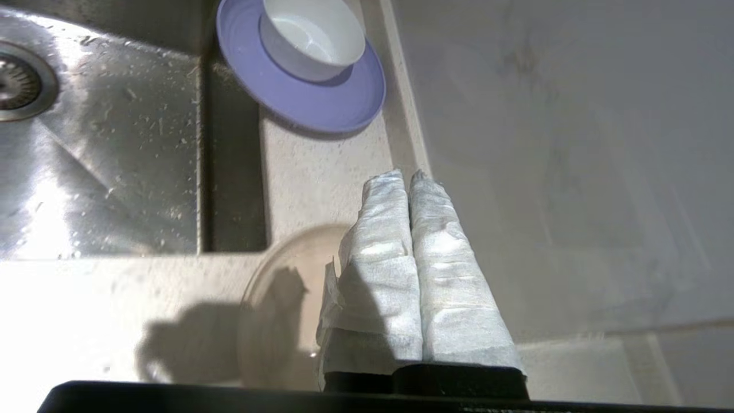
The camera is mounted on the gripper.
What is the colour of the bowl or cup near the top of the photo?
White
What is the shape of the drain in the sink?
The drain in the sink is round.
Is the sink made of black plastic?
No, the sink appears to be made of silver-coloured metal.
Give the depth of the cream plate @ x=281, y=310 relative to the camera. I need it in cm. Digits only.
31.2
